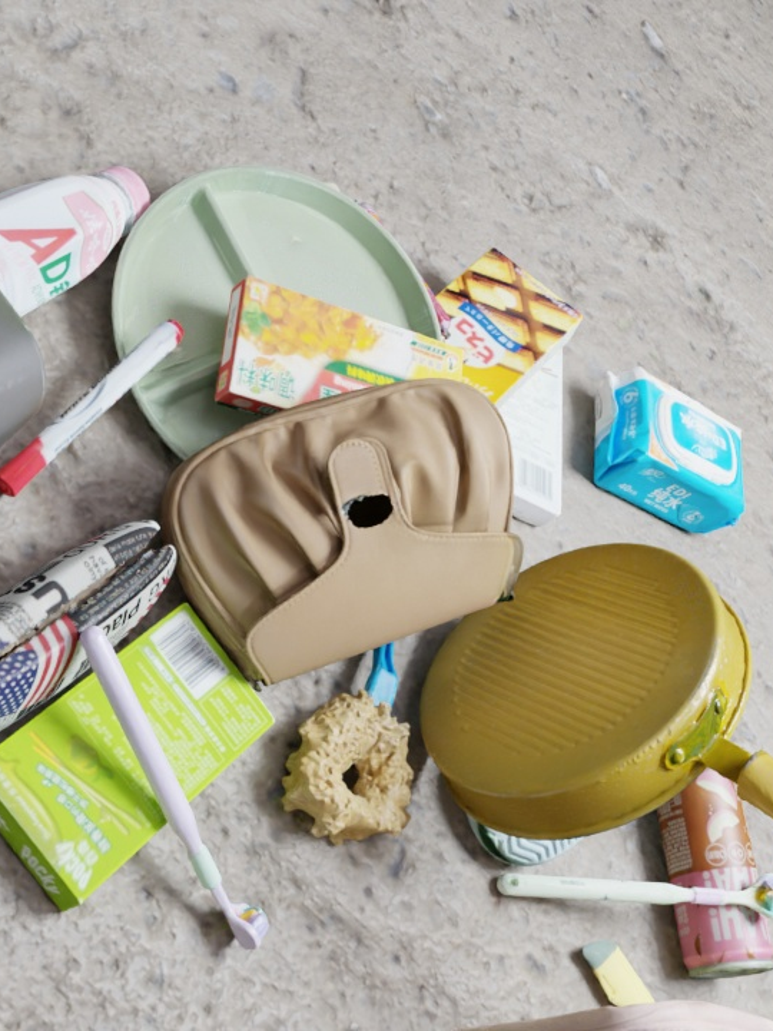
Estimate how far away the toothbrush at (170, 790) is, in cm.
65.4
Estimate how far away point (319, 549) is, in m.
0.695
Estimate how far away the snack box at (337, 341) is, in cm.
81.3
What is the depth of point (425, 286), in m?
0.920
